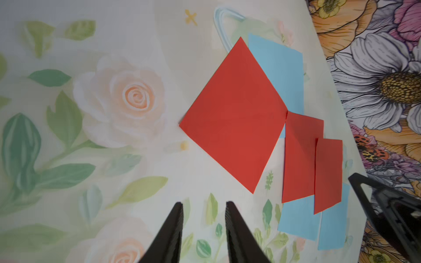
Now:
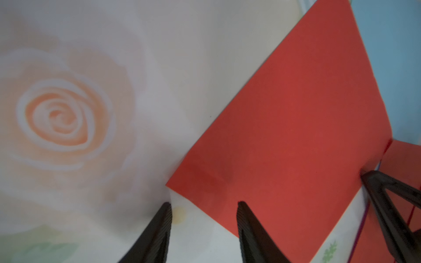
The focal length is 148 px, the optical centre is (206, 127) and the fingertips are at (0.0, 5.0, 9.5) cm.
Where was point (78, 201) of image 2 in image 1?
[143, 134]
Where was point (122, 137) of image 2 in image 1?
[160, 105]
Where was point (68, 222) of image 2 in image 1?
[139, 144]
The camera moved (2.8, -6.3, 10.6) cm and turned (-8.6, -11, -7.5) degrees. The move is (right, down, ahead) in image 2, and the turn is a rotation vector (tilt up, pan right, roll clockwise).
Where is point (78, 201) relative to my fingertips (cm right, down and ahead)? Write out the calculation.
In image 1: (143, 134)
Lens distortion: small
With the camera's turn undone = (143, 134) rotated by (8.6, 11, 7.5) degrees = (175, 106)
Parallax in x = 175 − 78 = 97 px
Pixels from centre = 175 − 206 = -31 px
Depth = (focal length × move right − pixels from centre × move ahead) ÷ parallax = (148 × 2.8 − (-31) × 10.6) ÷ 97 = (414.4 − (-328.6)) ÷ 97 = 743 ÷ 97 = 7.7 cm
Right of the camera ≈ -6.6 cm
Down from the camera ≈ 3.6 cm
Offset = (right, down, depth) − fingertips = (-6.6, 3.6, 7.7) − (0.0, 5.0, 9.5) = (-6.6, -1.4, -1.8) cm
Would closing now pinch that exact spot? no
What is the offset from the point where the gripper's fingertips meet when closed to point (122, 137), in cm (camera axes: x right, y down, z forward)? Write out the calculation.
In image 1: (160, 105)
Lens distortion: small
With the camera's turn undone = (160, 105) rotated by (8.6, 11, 7.5) degrees = (193, 79)
Parallax in x = 193 − 122 = 71 px
Pixels from centre = 193 − 206 = -13 px
Depth = (focal length × move right − pixels from centre × move ahead) ÷ parallax = (148 × 2.8 − (-13) × 10.6) ÷ 71 = (414.4 − (-137.8)) ÷ 71 = 552.2 ÷ 71 = 7.8 cm
Right of the camera = (x − centre x) × depth ÷ focal length = (122 − 206) × 7.8 ÷ 148 = -4.4 cm
Down from the camera = (y − centre y) × depth ÷ focal length = (137 − 127) × 7.8 ÷ 148 = 0.5 cm
Offset = (right, down, depth) − fingertips = (-4.4, 0.5, 7.8) − (0.0, 5.0, 9.5) = (-4.4, -4.5, -1.7) cm
Would closing now pinch that exact spot? no
